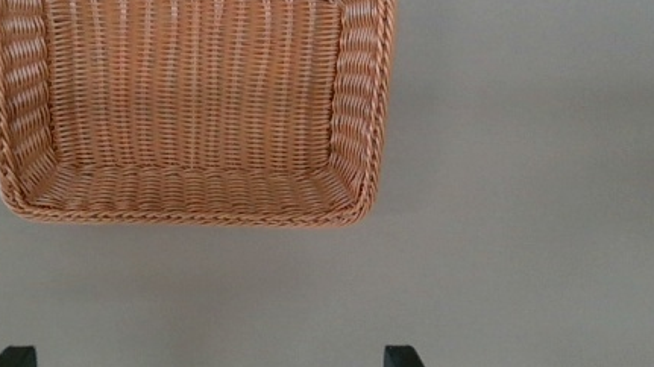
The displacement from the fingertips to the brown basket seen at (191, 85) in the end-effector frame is 4.5 cm left, 7.6 cm up and 40.8 cm forward.
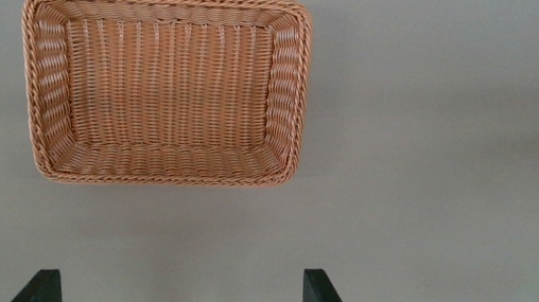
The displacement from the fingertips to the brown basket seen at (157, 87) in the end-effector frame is 6.1 cm left, 7.6 cm up and 40.7 cm forward.
